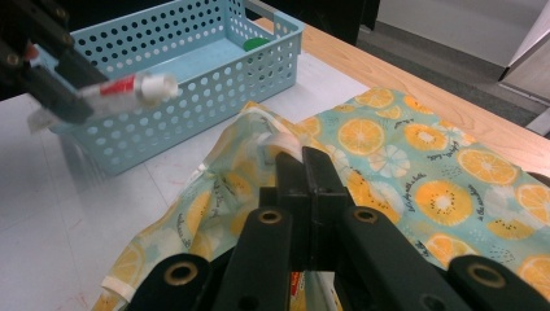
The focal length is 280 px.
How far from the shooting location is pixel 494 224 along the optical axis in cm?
24.2

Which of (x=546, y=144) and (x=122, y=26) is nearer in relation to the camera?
(x=546, y=144)

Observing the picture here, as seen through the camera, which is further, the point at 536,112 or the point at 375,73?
the point at 536,112

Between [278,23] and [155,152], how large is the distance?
0.230m

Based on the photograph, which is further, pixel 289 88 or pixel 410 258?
pixel 289 88

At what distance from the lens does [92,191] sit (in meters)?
0.304

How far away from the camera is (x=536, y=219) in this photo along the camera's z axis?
0.236 metres

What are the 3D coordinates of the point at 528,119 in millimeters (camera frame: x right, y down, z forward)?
(1090, -151, 1201)

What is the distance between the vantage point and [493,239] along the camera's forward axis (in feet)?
0.777

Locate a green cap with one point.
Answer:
(257, 44)

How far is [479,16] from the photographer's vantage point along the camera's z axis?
1.303m

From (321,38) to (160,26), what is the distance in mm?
282

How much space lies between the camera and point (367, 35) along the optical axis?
1.766m

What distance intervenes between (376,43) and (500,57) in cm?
62.2

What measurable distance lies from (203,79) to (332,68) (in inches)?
8.39

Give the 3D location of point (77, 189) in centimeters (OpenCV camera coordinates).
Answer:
(-21.6, 3.8, 30.6)

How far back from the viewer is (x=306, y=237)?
0.265ft

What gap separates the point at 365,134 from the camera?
0.321 m
